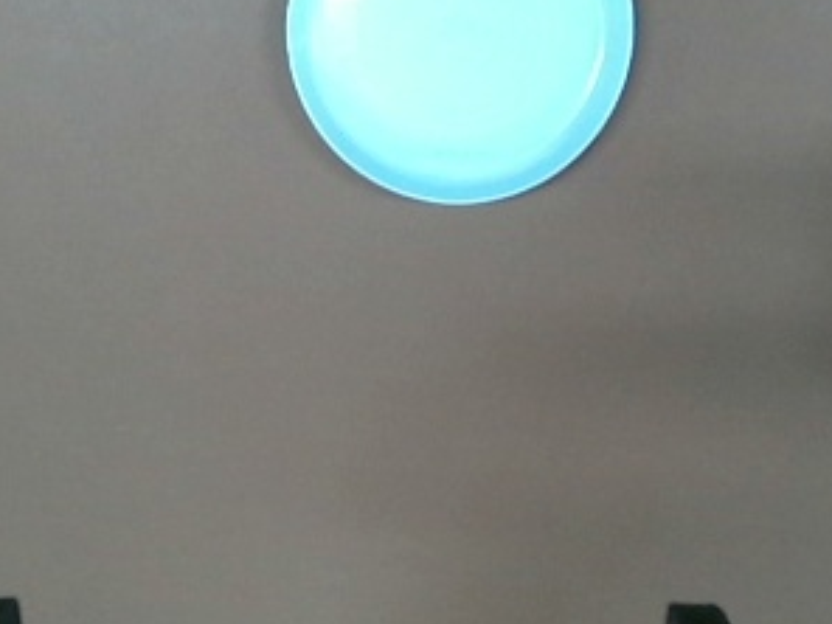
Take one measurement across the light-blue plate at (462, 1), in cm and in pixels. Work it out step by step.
Actual span ≈ 18.4 cm
Opposite edges: (288, 28), (631, 28)
Apparent span = 631 - 288 = 343 px
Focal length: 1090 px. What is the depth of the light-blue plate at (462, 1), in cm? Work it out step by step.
Depth = focal length * actual span / apparent span = 1090 * 18.4 / 343 = 58.5 cm
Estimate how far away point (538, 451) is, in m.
0.646
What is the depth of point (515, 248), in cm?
62.3
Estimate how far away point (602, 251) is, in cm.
62.1
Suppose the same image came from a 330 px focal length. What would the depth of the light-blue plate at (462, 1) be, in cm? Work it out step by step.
Depth = focal length * actual span / apparent span = 330 * 18.4 / 343 = 17.7 cm
